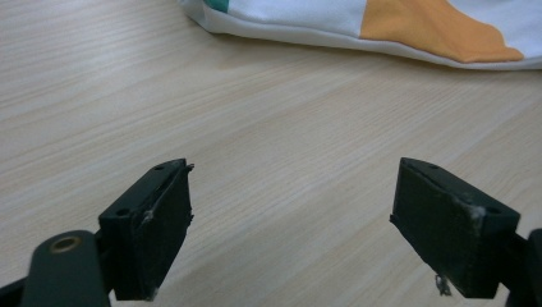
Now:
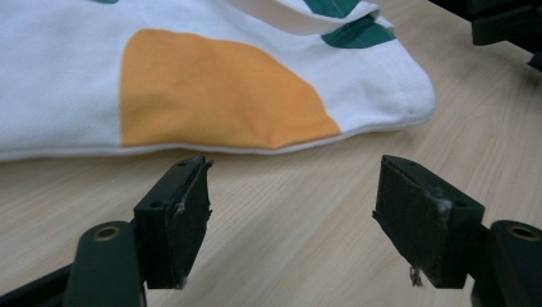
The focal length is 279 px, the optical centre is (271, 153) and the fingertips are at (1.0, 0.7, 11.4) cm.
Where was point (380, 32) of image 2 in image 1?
out of view
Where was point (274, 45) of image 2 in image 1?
out of view
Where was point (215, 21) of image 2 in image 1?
out of view
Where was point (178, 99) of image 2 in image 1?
[402, 8]
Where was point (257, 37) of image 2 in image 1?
out of view
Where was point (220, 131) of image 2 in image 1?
[429, 38]
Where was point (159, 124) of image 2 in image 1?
[387, 25]
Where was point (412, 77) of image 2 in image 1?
out of view
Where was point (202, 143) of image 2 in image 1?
[413, 46]
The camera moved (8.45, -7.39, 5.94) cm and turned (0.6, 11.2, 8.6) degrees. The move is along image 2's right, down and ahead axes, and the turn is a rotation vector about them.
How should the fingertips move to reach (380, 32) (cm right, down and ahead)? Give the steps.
In image 1: out of view, so can't triangulate
Estimated depth ≈ 22.3 cm
Right of the camera ≈ 8.8 cm
Down from the camera ≈ -9.8 cm
Offset = (right, down, depth) − fingertips = (8.8, -9.8, 22.3) − (1.0, 0.7, 11.4) = (7.8, -10.5, 10.9) cm
Is that point where the fingertips would close? no
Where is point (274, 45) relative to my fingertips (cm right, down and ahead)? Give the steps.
In image 1: out of view, so can't triangulate
Estimated depth ≈ 22.4 cm
Right of the camera = (x − centre x) × depth / focal length = (274 − 271) × 22.4 / 279 = 0.2 cm
Down from the camera = (y − centre y) × depth / focal length = (45 − 153) × 22.4 / 279 = -8.7 cm
Offset = (right, down, depth) − fingertips = (0.2, -8.7, 22.4) − (1.0, 0.7, 11.4) = (-0.8, -9.4, 11.0) cm
Is that point where the fingertips would close? no
